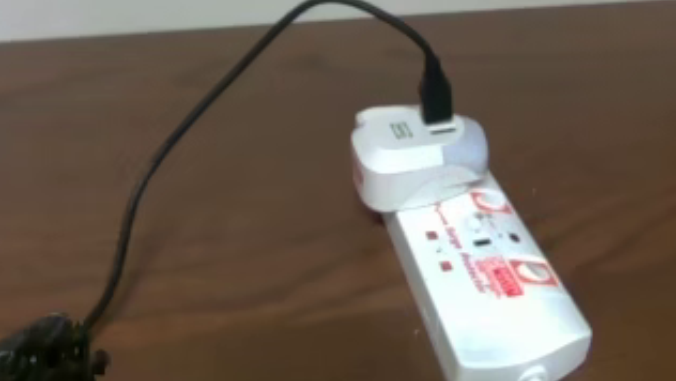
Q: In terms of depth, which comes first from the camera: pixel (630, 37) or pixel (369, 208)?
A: pixel (369, 208)
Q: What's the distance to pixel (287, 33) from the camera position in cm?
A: roughly 59.8 cm
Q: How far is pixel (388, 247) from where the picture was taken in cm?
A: roughly 37.2 cm
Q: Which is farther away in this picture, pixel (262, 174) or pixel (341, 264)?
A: pixel (262, 174)
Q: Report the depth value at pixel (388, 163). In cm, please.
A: roughly 34.1 cm
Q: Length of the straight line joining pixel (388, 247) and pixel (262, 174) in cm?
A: roughly 10.0 cm
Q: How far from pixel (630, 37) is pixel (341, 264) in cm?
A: roughly 38.5 cm
